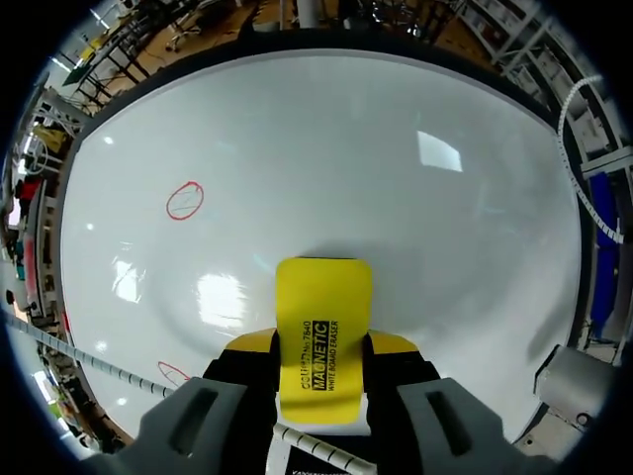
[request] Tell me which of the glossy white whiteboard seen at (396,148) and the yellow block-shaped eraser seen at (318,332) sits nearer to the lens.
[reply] The yellow block-shaped eraser.
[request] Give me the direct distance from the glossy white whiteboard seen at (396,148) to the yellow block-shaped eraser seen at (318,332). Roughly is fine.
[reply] 13 centimetres.
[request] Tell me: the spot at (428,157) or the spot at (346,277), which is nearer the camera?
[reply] The spot at (346,277).
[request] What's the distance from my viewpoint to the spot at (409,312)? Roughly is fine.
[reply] 12 centimetres.
